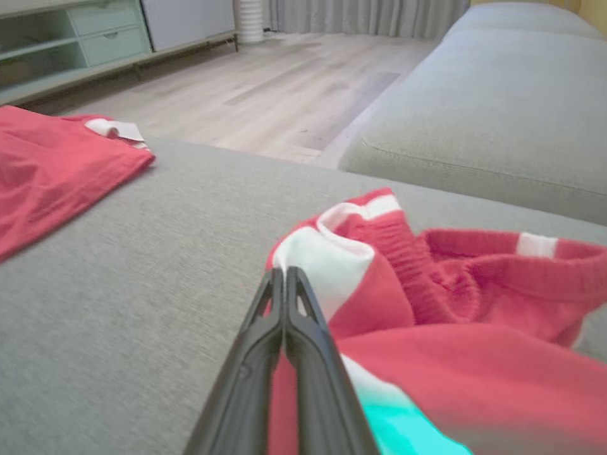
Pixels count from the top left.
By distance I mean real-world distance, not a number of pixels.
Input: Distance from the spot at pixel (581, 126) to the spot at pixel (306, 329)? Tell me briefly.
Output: About 53.7 cm.
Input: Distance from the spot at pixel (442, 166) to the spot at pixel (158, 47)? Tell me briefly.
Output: About 224.5 cm.
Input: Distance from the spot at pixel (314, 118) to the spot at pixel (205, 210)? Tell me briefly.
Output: About 132.3 cm.
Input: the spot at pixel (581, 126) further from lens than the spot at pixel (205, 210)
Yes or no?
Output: yes
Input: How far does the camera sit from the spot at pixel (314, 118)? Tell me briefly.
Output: 147.9 cm or so.
